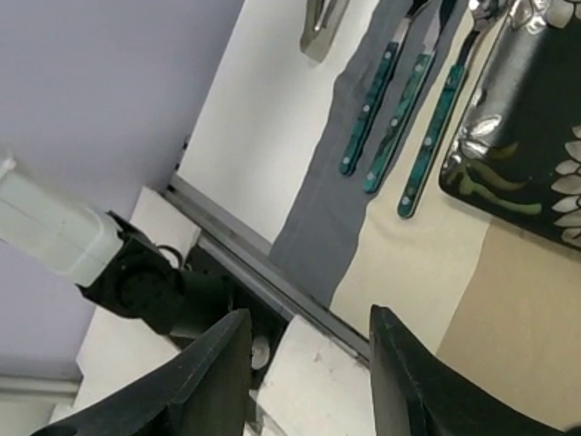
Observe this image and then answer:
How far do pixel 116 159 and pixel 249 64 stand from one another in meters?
0.226

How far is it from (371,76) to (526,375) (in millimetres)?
279

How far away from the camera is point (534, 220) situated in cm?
33.0

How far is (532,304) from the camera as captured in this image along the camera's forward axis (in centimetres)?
33.1

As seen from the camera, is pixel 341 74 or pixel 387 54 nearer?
pixel 387 54

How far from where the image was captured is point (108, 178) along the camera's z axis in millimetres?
774

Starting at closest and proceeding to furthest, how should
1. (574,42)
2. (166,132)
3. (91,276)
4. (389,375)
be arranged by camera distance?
(389,375) → (574,42) → (91,276) → (166,132)

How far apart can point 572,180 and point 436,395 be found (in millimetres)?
283

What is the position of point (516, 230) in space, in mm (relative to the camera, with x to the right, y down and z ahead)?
(138, 8, 348)

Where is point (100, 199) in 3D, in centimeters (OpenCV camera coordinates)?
(-24.6, -2.3, 77.9)

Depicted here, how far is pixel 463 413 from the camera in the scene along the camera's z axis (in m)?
0.079

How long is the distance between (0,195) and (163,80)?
0.375 m

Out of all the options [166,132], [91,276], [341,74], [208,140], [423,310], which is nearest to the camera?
[423,310]

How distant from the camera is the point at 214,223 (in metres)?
0.648

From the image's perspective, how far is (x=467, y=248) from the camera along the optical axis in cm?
37.7

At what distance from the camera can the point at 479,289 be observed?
14.25 inches

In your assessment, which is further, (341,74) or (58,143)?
(58,143)

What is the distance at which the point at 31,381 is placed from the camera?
0.782 meters

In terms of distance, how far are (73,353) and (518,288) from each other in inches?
26.50

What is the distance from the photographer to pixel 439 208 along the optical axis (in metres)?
0.403

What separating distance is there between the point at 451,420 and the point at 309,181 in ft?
1.498

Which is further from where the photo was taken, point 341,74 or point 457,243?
point 341,74

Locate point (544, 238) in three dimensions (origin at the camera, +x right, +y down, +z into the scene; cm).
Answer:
(14.4, 1.1, 32.1)
